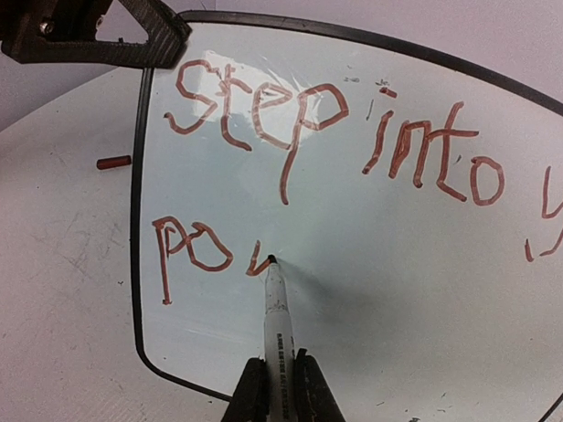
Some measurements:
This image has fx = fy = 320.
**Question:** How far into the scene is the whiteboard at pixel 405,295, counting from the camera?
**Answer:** 13.0 centimetres.

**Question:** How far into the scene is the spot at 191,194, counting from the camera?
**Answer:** 13.8 centimetres.

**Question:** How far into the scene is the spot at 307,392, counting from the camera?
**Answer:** 6.8 centimetres.

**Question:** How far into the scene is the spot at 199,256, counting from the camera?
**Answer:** 14.5 centimetres.

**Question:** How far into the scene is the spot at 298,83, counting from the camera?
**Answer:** 11.8 centimetres.

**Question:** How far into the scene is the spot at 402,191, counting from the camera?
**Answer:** 12.0 centimetres.

